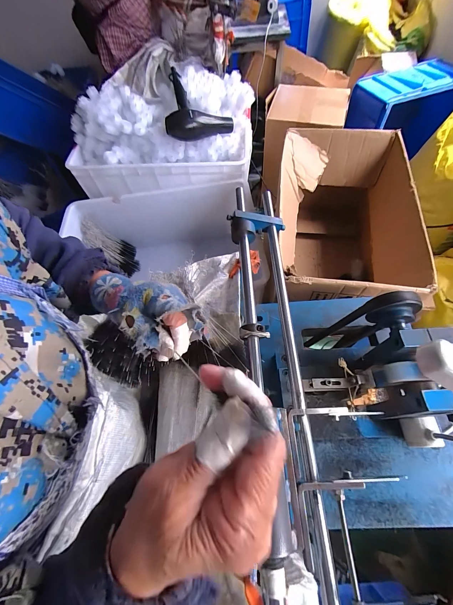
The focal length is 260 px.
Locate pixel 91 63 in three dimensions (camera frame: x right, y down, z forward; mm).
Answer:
(-657, -1160, 1259)

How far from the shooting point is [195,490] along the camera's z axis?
4.65 inches

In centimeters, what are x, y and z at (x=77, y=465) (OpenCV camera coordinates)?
(-13.1, 14.3, 22.8)

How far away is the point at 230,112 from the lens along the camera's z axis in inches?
35.62

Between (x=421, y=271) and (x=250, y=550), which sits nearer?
(x=250, y=550)

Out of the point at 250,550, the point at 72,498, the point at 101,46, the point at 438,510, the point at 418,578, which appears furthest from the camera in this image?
the point at 101,46

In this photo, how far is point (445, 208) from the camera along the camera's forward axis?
2.846 feet

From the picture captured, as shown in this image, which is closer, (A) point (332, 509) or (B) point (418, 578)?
(A) point (332, 509)

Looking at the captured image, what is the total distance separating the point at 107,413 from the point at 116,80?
51.18 inches

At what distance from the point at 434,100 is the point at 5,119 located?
188.5 centimetres

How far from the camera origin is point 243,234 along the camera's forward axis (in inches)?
15.95

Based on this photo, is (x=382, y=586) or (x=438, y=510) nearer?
(x=438, y=510)

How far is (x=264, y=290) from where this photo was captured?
0.709m

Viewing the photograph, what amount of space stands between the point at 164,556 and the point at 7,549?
146 mm

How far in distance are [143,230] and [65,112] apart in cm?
87.3

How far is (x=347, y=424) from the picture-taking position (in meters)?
0.365

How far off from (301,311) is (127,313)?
31.4cm

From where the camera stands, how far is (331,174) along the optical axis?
0.819m

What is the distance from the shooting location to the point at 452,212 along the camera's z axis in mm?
865

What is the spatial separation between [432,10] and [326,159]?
1331mm

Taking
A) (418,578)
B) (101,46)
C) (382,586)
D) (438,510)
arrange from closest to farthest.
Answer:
1. (438,510)
2. (382,586)
3. (418,578)
4. (101,46)

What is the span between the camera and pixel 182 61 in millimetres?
1039

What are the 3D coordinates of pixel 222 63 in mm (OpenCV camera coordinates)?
(-17, -970, 1050)
